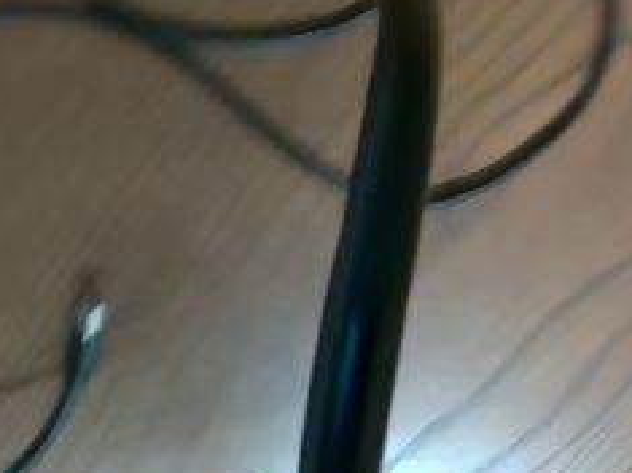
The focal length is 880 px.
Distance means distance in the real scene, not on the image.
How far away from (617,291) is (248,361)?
0.147 metres

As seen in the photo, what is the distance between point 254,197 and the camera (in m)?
0.325

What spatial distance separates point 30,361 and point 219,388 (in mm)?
72

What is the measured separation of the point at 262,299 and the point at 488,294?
87 mm

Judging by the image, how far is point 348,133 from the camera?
12.80 inches

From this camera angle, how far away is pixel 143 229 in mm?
323

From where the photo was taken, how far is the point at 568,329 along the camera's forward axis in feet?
1.135

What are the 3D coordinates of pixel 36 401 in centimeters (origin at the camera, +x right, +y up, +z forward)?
(-10.7, -6.3, 32.8)

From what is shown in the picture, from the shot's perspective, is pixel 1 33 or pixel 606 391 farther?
pixel 606 391

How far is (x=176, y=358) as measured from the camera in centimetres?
33.1

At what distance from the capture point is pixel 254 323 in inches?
13.09

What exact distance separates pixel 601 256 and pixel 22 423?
23.2 centimetres

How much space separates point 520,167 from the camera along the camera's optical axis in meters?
0.334

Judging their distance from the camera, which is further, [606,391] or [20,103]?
[606,391]

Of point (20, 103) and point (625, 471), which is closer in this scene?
point (20, 103)

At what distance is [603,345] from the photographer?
34.9 centimetres

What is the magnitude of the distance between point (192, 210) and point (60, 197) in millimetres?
48

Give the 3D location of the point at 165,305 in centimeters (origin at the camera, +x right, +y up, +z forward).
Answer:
(-5.7, -2.6, 32.8)

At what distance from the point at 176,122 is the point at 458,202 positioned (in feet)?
0.360

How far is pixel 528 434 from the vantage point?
1.151 ft

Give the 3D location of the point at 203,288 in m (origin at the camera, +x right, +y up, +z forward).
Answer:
(-0.043, -0.020, 0.328)
